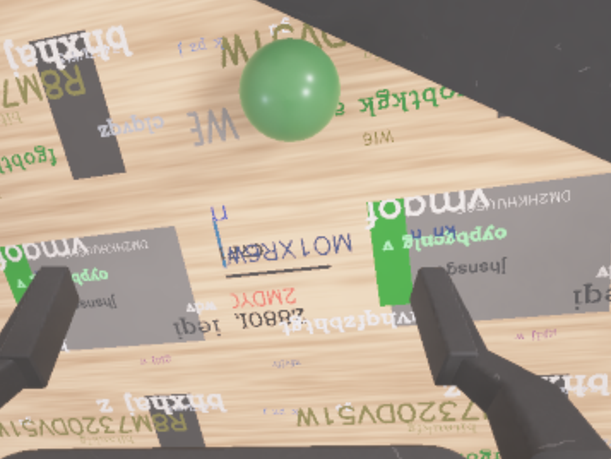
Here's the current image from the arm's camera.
distance from camera to the surface at [473, 315]?
=> Approx. 259 millimetres.
Which lies at the greater depth: the ball @ [290, 89] or the surface at [442, 86]?
=> The surface at [442, 86].
For my depth test, please say which of the surface at [84, 401] and the surface at [548, 28] is the farther object.
=> The surface at [84, 401].
Okay, how far behind the surface at [548, 14] does the surface at [0, 146] sit?
=> Approx. 44 millimetres.
At what distance from the camera does the surface at [295, 386] appear?
=> Approx. 287 millimetres.
Say how far the ball @ [290, 89] is from the surface at [548, 14].
=> Approx. 114 millimetres.
